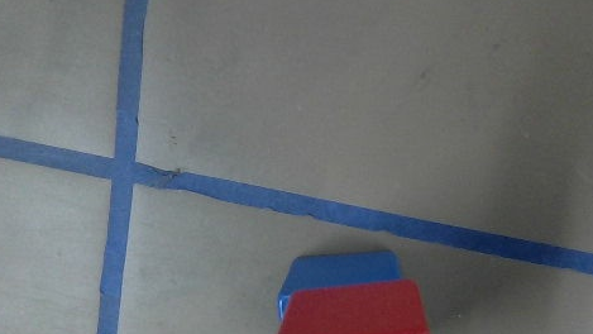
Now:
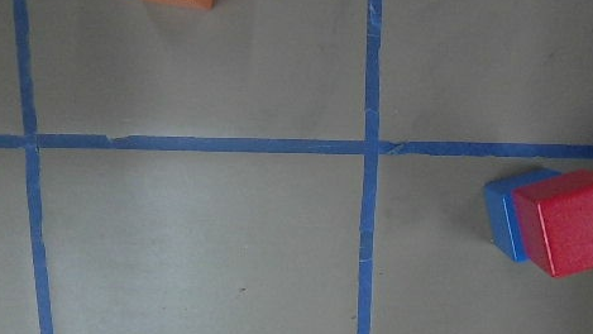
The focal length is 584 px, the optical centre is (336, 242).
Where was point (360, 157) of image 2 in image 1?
[106, 183]
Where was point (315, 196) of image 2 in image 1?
[34, 229]
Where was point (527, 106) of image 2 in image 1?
[375, 151]
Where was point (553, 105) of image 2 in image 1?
[416, 156]
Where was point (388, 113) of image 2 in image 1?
[153, 122]
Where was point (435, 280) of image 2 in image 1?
out of view
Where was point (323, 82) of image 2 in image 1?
[51, 55]
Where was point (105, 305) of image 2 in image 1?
out of view
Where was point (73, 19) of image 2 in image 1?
out of view
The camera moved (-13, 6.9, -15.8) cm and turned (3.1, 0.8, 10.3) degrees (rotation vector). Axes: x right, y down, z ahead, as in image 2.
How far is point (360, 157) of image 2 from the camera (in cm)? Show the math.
Match in image 1: (106, 183)
Lens distortion: small
Corrected for the turn = (106, 183) rotated by (-3.1, -0.8, -10.3) degrees = (93, 257)
Shift in x = 93 - 360 = -267 px
Pixels from centre = 93 - 336 = -243 px
Depth = (focal length × move right - pixels from centre × move ahead) / shift = (584 × (-13) - (-243) × (-15.8)) / (-267) = (-7592 - 3839.4) / (-267) = -11431.4 / (-267) = 42.8 cm
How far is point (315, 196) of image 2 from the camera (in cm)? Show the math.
Match in image 1: (34, 229)
Lens distortion: small
Corrected for the turn = (34, 229) rotated by (-3.1, -0.8, -10.3) degrees = (28, 316)
Shift in x = 28 - 315 = -287 px
Pixels from centre = 28 - 336 = -308 px
Depth = (focal length × move right - pixels from centre × move ahead) / shift = (584 × (-13) - (-308) × (-15.8)) / (-287) = (-7592 - 4866.4) / (-287) = -12458.4 / (-287) = 43.4 cm
